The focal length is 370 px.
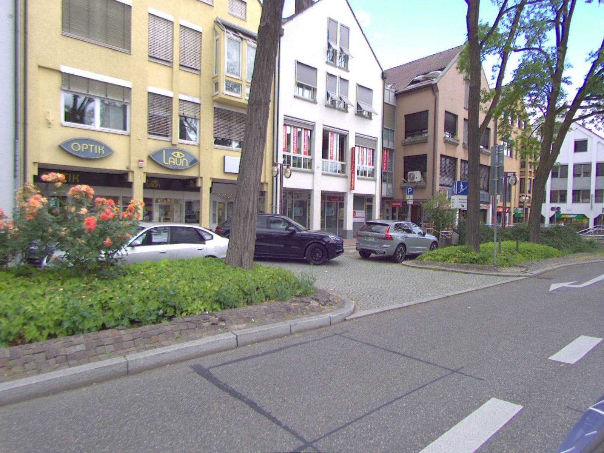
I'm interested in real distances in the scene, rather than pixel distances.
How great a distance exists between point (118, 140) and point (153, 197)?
13.1 feet

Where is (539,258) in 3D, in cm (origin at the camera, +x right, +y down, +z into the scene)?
(880, 113, 1396)

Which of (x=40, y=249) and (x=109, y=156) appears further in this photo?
(x=109, y=156)

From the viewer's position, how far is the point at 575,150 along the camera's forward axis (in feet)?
166

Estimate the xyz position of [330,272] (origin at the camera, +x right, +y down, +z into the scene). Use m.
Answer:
(0.84, 1.33, 11.30)

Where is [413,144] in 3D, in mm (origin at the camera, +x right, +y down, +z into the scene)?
(8844, -6234, 29635)

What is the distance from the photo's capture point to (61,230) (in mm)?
5168

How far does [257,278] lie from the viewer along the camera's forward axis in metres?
6.32

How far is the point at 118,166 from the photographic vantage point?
1589cm

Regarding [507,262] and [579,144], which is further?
[579,144]

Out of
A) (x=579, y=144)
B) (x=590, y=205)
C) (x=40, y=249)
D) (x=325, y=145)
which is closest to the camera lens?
(x=40, y=249)

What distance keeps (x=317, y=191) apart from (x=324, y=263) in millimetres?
10711

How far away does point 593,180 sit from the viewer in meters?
49.4

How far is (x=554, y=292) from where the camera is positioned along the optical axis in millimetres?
8399

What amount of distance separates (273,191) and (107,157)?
860 centimetres

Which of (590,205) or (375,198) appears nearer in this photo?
(375,198)

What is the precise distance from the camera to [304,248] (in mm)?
13239

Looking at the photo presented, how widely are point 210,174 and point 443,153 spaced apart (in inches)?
744

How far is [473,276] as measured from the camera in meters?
10.8

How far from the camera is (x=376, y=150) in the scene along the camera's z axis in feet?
89.8

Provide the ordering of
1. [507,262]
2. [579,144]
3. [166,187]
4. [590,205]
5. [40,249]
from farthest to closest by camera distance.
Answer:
1. [579,144]
2. [590,205]
3. [166,187]
4. [507,262]
5. [40,249]

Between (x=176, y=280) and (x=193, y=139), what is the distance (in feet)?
47.0

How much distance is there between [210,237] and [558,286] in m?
8.81
